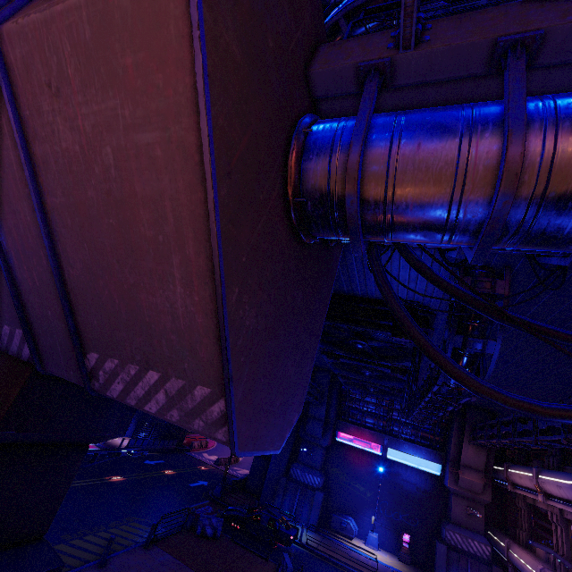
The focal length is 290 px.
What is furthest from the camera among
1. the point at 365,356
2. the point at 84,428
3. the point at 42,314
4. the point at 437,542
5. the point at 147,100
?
the point at 437,542

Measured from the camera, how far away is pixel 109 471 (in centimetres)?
2292

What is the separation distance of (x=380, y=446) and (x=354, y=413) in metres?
3.62

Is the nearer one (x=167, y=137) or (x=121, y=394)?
(x=167, y=137)

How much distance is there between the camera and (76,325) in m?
4.33

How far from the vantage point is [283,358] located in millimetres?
4602

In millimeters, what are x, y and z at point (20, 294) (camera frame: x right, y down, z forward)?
(-4449, 142, 4785)

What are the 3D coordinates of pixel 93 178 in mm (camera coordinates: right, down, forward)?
(-2182, -1220, 3240)

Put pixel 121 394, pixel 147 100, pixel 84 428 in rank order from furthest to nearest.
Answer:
pixel 84 428
pixel 121 394
pixel 147 100

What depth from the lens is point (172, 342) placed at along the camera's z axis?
352cm

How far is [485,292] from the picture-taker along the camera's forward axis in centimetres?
696

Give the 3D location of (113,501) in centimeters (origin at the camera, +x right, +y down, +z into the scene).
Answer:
(-1108, 1383, 1833)

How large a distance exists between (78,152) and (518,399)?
5.68 m

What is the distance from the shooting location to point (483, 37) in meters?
3.20

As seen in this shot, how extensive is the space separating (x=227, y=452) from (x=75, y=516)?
32.5 meters

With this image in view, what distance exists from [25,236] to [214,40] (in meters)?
3.93

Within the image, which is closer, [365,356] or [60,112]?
[60,112]

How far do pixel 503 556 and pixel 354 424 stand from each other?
13.2m

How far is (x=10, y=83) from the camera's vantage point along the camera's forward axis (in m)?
3.35

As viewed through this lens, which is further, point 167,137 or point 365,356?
point 365,356

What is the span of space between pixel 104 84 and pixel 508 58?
424cm

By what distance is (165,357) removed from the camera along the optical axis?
3.66 metres

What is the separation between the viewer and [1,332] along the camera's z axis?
5.55 m
